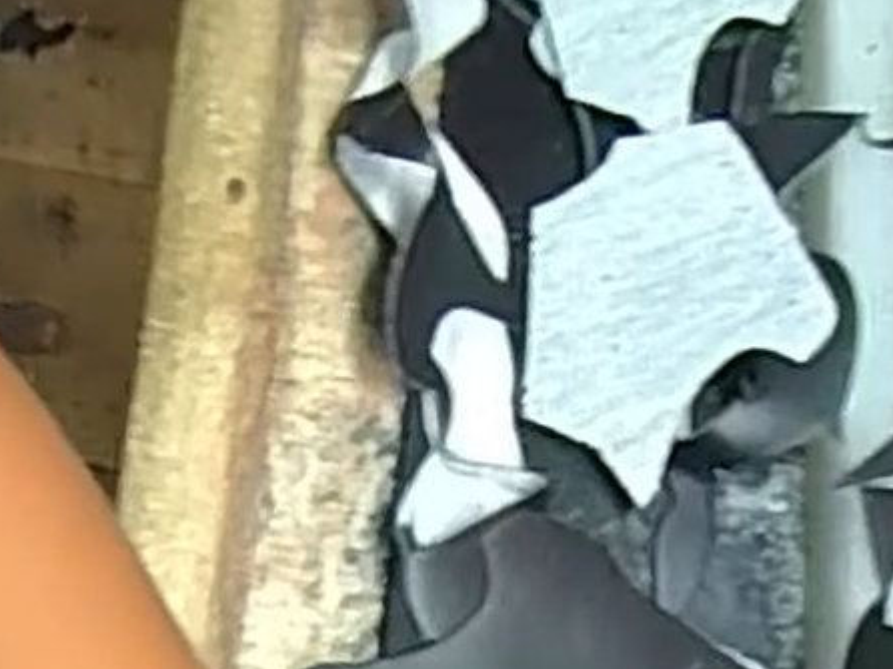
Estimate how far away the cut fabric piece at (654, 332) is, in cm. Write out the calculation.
Opposite edges: (523, 416), (775, 194)
True size: about 11.6 cm
Size in the image = sqrt((775 - 523)^2 + (416 - 194)^2) = 336 px
Focal length: about 1580 px
Distance = focal length * true size / size in the image = 1580 * 11.6 / 336 = 54.5 cm
